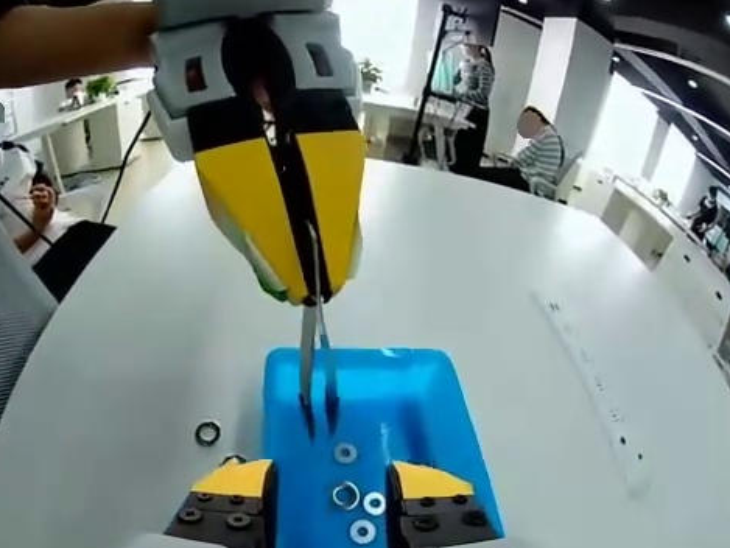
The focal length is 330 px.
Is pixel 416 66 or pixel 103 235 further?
pixel 416 66

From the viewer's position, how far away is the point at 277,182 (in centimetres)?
8.2

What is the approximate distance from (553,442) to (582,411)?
65 mm

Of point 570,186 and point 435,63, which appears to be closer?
point 435,63

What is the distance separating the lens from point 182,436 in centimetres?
17.8

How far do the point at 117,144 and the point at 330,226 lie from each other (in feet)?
11.638

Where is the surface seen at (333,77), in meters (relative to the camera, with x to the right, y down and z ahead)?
(-0.009, -0.071, 0.103)

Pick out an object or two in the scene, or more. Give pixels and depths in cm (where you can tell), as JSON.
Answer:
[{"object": "blue container", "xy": [411, 403], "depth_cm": 23.1}, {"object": "tweezers", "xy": [307, 372]}]

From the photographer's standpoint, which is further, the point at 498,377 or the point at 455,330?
the point at 455,330

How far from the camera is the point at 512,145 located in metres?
3.835

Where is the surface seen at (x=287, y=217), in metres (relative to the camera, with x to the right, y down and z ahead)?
(-0.019, -0.015, 0.081)

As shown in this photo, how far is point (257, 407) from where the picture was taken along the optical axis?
21.2cm

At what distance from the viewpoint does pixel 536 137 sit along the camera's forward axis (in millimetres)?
1743

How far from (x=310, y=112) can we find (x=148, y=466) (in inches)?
8.73

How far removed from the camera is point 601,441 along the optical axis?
23.0cm

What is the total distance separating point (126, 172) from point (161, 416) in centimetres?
325.5

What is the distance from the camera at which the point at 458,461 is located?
172 mm

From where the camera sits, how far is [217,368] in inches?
9.09
